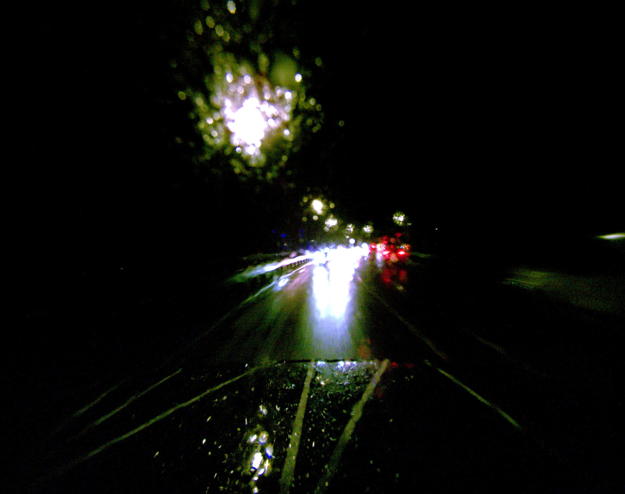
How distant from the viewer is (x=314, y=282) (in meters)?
10.0

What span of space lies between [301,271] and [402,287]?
7.85 metres

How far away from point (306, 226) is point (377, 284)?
28988 millimetres

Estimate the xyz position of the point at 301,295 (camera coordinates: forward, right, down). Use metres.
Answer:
(7.60, -0.41, 1.58)

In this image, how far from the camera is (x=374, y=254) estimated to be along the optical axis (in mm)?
32146

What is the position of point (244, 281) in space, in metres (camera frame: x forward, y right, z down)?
(7.55, -2.37, 1.11)

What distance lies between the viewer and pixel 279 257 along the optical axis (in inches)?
915

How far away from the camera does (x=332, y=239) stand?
1902 cm

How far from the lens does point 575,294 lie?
343 centimetres

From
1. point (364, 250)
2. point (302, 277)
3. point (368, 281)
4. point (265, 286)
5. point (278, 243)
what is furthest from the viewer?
point (364, 250)

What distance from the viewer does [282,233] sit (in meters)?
37.4

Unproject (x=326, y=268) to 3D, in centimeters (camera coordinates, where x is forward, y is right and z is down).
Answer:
(1617, 91, 143)

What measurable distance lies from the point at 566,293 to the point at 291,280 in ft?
30.0

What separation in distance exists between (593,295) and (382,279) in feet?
24.5

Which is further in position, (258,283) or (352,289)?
(258,283)

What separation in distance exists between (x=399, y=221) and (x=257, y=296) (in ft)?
188

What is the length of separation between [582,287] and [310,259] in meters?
22.5

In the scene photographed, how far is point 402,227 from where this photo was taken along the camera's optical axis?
68441 mm

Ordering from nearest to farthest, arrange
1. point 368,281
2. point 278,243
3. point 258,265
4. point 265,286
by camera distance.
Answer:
point 265,286 → point 368,281 → point 258,265 → point 278,243

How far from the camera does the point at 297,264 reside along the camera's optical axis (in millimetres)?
18951

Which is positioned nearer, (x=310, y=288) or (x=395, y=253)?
(x=310, y=288)

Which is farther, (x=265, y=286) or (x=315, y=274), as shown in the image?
(x=315, y=274)

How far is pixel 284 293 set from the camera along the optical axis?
799 cm
